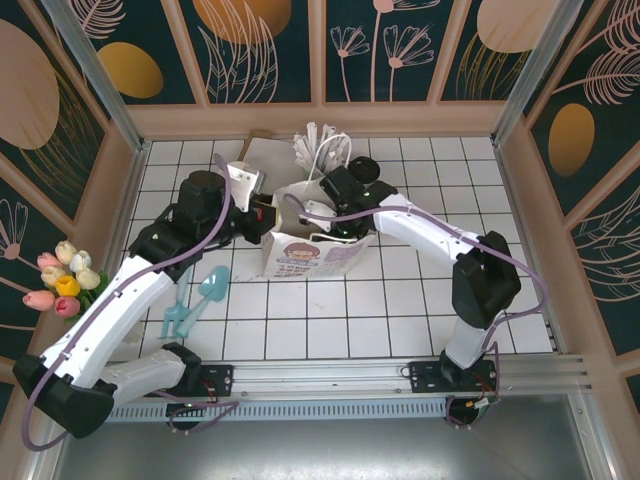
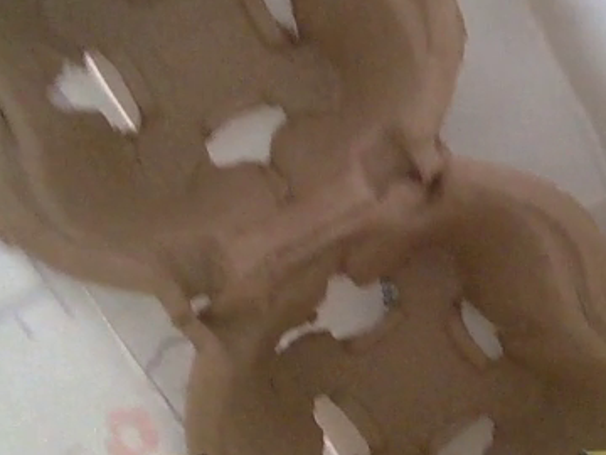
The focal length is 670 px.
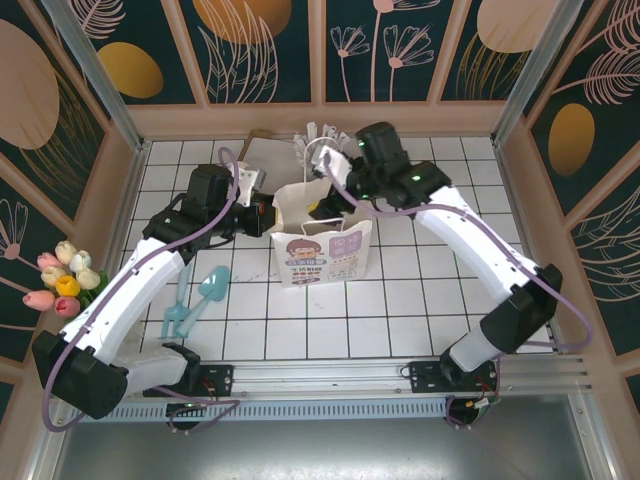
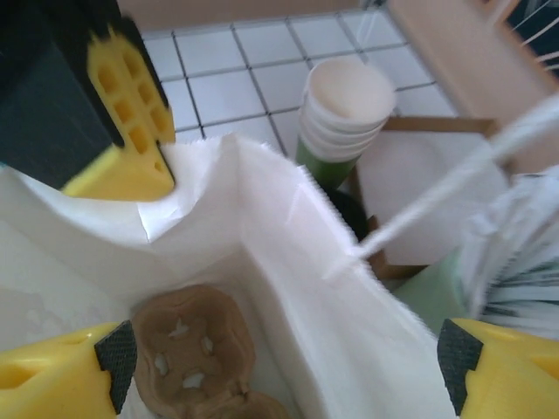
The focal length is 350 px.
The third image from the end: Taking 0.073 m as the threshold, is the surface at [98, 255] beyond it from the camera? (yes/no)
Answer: yes
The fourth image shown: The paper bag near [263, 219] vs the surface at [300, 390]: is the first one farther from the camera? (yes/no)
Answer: no
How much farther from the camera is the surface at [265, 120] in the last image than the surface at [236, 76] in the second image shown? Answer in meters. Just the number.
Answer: 0.364
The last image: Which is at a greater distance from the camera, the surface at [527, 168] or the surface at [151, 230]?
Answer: surface at [527, 168]
